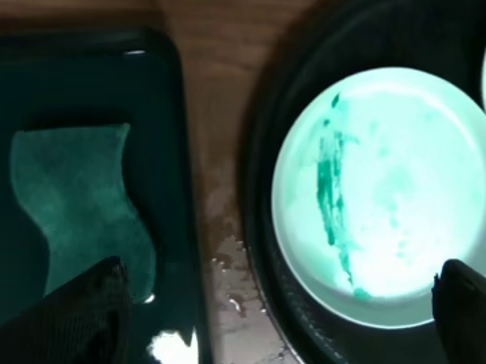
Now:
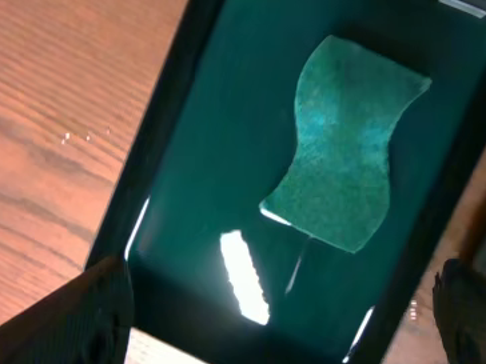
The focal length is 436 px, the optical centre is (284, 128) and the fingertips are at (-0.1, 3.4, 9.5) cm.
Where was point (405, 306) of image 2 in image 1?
[208, 316]
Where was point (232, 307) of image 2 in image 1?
out of view
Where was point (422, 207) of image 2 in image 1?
[189, 224]
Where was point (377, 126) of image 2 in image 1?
[102, 184]
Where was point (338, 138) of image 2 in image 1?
[71, 214]
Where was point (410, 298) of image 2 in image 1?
[206, 306]
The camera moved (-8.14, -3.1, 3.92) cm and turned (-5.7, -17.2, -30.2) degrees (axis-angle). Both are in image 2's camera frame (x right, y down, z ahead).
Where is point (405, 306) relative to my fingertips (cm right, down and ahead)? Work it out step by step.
In image 1: (208, 316)
Lens distortion: small
With the camera's turn undone = (208, 316) rotated by (5.7, 17.2, 30.2) degrees = (266, 236)
Shift in x = 266 − 405 = -139 px
Pixels from centre = 266 − 284 = -18 px
Depth = (focal length × move right − pixels from centre × move ahead) / shift = (436 × (-8.14) − (-18) × 3.92) / (-139) = (-3549.04 − (-70.56)) / (-139) = -3478.48 / (-139) = 25.0 cm
Right of the camera = (x − centre x) × depth / focal length = (405 − 284) × 25.0 / 436 = 6.9 cm
Down from the camera = (y − centre y) × depth / focal length = (306 − 128) × 25.0 / 436 = 10.2 cm
From the fingertips = (right, down, depth) − fingertips = (6.9, 10.2, 25.0) − (-0.1, 3.4, 9.5) = (7.0, 6.8, 15.5) cm
Is that point where the fingertips would close? no
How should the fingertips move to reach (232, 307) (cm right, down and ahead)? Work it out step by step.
In image 1: out of view, so can't triangulate
Depth ≈ 29.5 cm
Right of the camera = (x − centre x) × depth / focal length = (232 − 284) × 29.5 / 436 = -3.5 cm
Down from the camera = (y − centre y) × depth / focal length = (307 − 128) × 29.5 / 436 = 12.1 cm
From the fingertips = (right, down, depth) − fingertips = (-3.5, 12.1, 29.5) − (-0.1, 3.4, 9.5) = (-3.4, 8.7, 20.0) cm
Is that point where the fingertips would close? no
